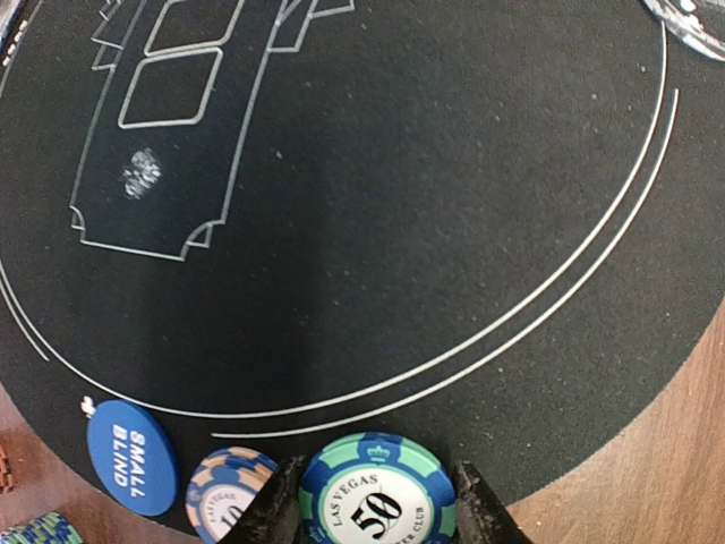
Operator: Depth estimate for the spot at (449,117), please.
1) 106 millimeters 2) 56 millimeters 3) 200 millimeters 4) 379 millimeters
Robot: 1
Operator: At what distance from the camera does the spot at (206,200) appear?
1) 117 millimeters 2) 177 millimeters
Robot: 1
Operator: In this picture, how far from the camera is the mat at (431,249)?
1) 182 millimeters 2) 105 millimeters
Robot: 2
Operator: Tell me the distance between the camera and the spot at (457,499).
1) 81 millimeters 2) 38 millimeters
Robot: 1
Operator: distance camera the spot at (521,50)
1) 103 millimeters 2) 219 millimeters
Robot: 1
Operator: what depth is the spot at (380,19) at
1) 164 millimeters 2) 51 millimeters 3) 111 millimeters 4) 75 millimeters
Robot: 3
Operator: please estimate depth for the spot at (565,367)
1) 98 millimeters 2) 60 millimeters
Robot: 1
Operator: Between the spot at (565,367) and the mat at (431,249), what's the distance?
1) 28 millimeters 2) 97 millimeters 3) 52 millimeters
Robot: 3
